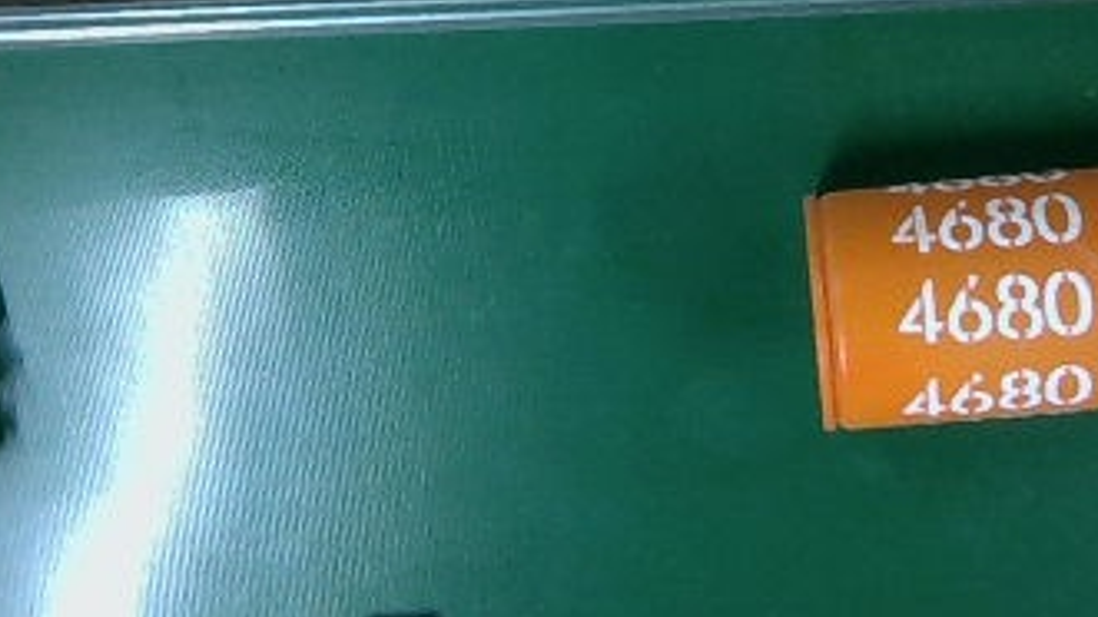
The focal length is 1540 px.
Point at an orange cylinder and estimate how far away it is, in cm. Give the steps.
Position in the image: (1026, 293)
Opposite edges: (1022, 172), (1044, 413)
Size in pixels = √((1044 - 1022)² + (413 - 172)²) = 242 px
Actual size ≈ 4.6 cm
Depth = focal length × actual size / size in pixels = 1540 × 4.6 / 242 = 29.3 cm
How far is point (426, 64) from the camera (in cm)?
30.4
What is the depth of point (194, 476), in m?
0.33
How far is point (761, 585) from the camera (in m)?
0.34
